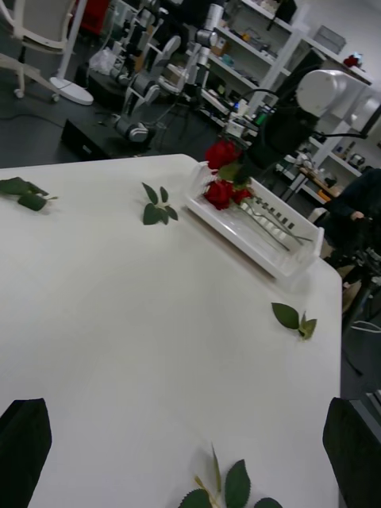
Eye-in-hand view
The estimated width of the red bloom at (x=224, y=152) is 6.7 cm.
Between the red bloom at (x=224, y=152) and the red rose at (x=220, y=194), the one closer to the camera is the red bloom.
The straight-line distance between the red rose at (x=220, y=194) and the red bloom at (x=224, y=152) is 21.7 cm.
